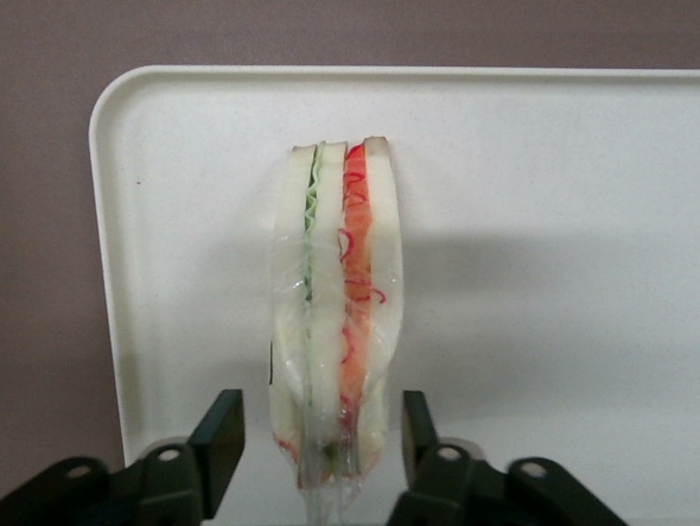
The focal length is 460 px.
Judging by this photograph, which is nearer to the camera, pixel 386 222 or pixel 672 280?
pixel 386 222

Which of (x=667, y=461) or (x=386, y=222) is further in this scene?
(x=667, y=461)

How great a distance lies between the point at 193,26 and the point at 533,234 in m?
0.193

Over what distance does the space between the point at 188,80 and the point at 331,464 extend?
180 mm

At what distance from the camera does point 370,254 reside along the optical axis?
16.6 centimetres

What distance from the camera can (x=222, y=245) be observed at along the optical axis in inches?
9.21

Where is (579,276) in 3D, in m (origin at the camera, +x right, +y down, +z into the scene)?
(0.120, 0.007, 0.238)

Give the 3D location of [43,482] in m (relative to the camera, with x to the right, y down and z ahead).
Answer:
(-0.068, 0.049, 0.104)

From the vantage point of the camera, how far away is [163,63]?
0.219 m

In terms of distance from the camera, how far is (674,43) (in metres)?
0.217

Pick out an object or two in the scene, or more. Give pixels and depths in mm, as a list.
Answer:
- sandwich (333, 305): 159 mm
- tray (546, 270): 237 mm

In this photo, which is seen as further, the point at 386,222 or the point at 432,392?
the point at 432,392

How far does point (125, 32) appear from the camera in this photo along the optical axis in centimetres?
21.6

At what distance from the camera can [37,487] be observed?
0.336 feet

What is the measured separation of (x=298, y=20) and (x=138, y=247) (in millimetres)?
135

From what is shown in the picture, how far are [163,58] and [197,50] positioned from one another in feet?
0.056

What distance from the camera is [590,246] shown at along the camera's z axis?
235mm

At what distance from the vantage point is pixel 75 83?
220 mm
